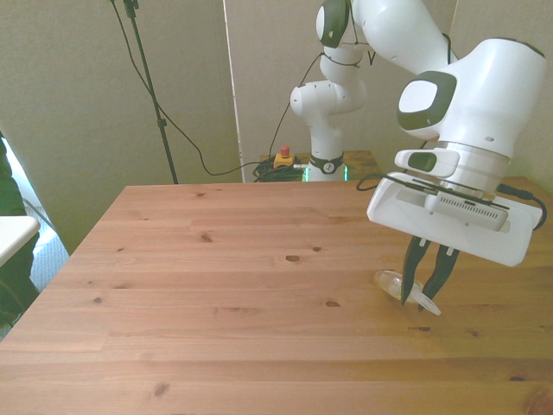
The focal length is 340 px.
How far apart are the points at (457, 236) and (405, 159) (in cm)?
12.0
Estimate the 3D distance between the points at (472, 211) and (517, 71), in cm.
16.5
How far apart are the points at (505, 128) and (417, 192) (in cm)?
11.8
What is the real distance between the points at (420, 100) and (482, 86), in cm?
7.8
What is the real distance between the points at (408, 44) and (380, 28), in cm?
5.5
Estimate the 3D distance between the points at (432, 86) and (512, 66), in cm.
8.8
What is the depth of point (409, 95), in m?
0.477
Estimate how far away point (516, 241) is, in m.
0.417
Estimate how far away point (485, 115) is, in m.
0.389
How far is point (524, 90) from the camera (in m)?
0.375
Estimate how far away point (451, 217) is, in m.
0.432
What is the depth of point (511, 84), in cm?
37.5
